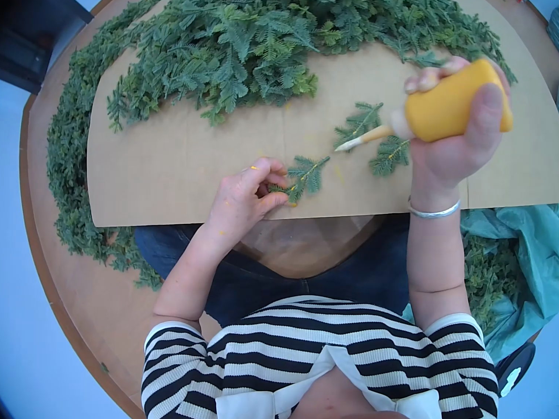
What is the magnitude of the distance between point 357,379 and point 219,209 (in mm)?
230

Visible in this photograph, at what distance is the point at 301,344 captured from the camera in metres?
0.224

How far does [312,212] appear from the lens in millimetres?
301

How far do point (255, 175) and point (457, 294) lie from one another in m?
0.293

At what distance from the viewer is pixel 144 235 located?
0.409 m

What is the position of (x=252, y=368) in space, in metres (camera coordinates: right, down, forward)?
(-0.030, 0.161, 0.188)

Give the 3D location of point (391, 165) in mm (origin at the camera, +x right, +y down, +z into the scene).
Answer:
(140, -57, 257)

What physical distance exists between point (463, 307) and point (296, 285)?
0.320 metres

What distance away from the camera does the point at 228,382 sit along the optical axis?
0.564 feet

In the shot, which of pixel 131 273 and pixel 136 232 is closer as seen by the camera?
pixel 136 232

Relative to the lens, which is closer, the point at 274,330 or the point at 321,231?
the point at 274,330

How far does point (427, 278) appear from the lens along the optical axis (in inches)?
9.17

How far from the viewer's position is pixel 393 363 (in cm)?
16.7

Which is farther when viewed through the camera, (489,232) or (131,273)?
(131,273)

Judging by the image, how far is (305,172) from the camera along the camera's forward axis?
0.943 feet

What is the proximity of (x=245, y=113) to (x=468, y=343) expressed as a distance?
414 millimetres

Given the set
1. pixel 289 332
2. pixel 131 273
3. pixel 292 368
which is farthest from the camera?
pixel 131 273

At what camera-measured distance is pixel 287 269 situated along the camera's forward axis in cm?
55.0

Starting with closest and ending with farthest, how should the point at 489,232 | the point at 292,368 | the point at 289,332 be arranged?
the point at 292,368, the point at 289,332, the point at 489,232

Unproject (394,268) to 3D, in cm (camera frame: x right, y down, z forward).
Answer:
(22.9, 11.8, 40.3)

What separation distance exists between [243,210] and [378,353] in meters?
0.215

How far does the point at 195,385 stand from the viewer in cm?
16.0

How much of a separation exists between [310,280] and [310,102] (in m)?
0.334
